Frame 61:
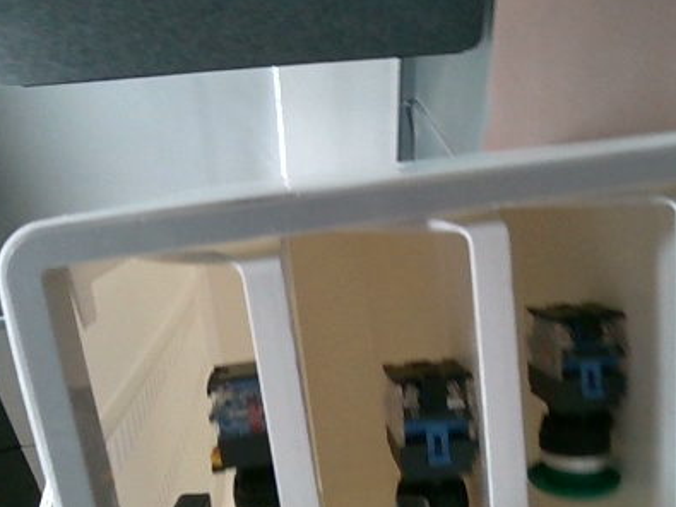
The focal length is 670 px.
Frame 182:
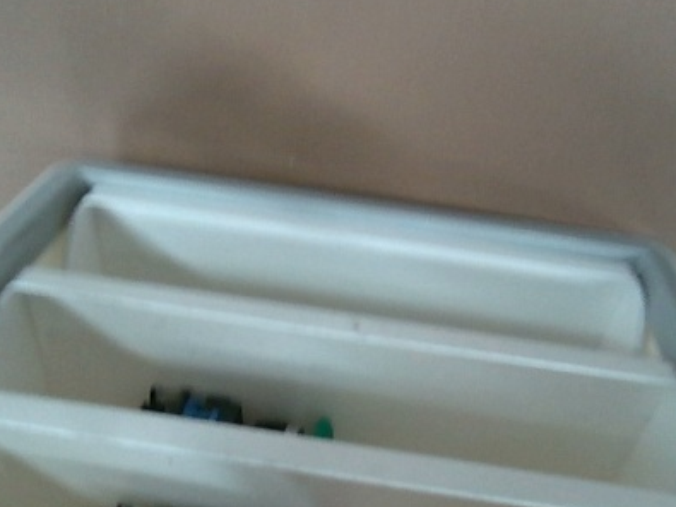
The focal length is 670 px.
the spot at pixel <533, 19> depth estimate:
10.4 in.
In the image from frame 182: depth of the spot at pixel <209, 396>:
10.7 in.
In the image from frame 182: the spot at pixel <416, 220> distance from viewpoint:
11.9 in.
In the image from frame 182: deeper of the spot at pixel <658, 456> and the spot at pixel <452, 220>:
The spot at pixel <452, 220>.
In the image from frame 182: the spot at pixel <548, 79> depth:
10.8 in.
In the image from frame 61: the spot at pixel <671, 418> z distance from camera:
8.8 in.
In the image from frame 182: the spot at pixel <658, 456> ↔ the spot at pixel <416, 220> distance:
5.4 in.
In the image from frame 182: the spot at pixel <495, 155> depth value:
11.6 in.
